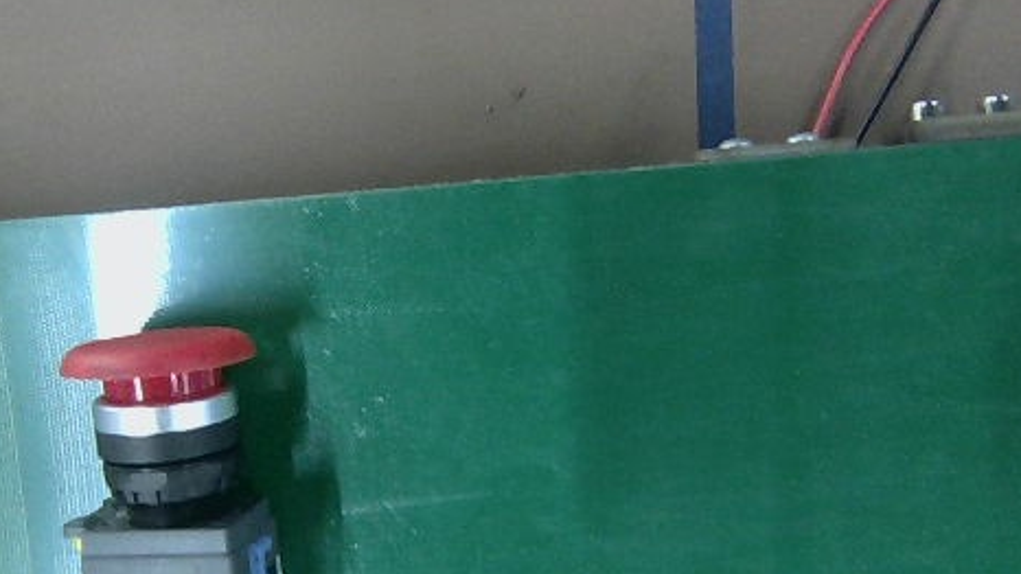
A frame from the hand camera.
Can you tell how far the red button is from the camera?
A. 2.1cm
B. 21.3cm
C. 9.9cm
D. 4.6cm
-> B
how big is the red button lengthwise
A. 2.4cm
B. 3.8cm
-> B
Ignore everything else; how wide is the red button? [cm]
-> 1.6cm
